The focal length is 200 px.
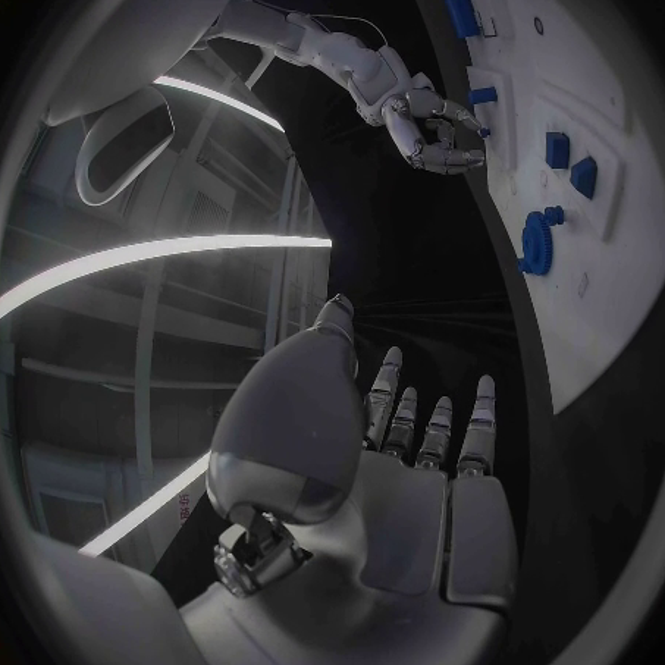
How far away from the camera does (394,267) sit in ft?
4.080

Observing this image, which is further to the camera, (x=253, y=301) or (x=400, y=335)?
(x=253, y=301)

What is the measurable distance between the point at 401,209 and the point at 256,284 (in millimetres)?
1732

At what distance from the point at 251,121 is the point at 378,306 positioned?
261.2cm

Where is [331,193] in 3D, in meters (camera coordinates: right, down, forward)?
(-0.017, -0.793, 1.280)

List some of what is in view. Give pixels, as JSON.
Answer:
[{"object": "gear", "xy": [538, 244]}]

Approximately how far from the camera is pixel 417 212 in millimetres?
978

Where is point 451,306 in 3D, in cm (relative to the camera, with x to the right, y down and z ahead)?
(64.5, -11.7, 95.7)

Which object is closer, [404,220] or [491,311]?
[491,311]

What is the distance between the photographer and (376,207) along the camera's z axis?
112.7cm

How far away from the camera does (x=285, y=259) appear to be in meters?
2.082

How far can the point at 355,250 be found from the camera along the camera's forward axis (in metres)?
1.381

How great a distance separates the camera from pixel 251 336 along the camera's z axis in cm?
206.1

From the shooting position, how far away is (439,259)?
3.334 feet

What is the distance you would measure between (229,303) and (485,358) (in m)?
2.208

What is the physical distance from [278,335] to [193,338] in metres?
0.861

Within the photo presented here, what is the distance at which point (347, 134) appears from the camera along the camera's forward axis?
982mm
